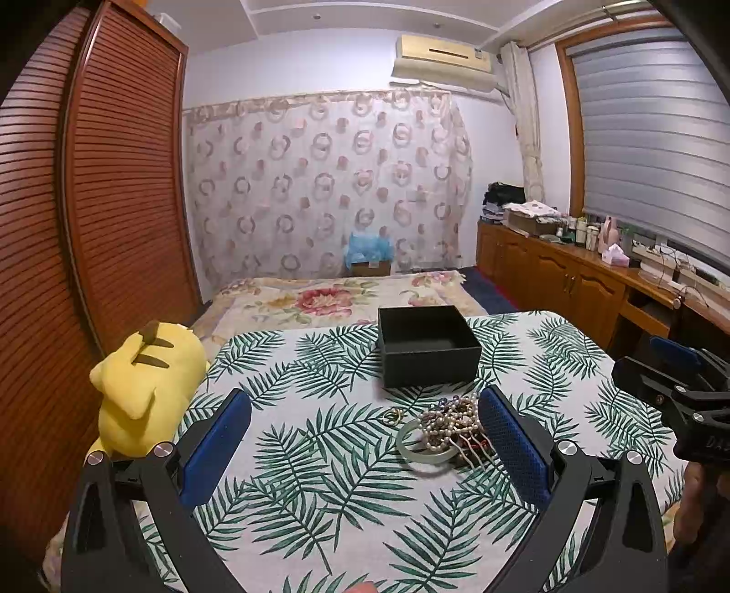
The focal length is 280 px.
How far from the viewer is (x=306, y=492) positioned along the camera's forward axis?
22.4cm

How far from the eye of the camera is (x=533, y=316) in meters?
0.514

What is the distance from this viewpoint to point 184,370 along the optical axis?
582mm

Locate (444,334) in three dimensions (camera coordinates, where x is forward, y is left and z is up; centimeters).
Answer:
(45.8, -13.4, -4.0)

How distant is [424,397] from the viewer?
1.121ft

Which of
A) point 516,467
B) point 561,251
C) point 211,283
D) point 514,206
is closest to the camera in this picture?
point 516,467

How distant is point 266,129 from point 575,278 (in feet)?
7.662

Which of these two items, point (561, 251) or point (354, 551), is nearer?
point (354, 551)

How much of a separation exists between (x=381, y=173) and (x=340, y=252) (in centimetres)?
72.5

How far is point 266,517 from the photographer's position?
19.5cm

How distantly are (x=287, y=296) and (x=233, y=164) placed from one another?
1.317 metres

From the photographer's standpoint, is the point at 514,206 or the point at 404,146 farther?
the point at 404,146

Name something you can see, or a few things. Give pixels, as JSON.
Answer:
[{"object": "pale green bangle", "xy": [422, 445]}, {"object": "small gold ring", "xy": [393, 415]}]

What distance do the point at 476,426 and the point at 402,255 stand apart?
7.007 feet

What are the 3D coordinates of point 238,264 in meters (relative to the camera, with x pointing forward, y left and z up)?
(2.138, 1.042, 0.383)

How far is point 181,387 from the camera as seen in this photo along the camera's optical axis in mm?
548

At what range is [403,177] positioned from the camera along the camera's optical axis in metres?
2.046

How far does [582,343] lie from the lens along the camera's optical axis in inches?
16.21
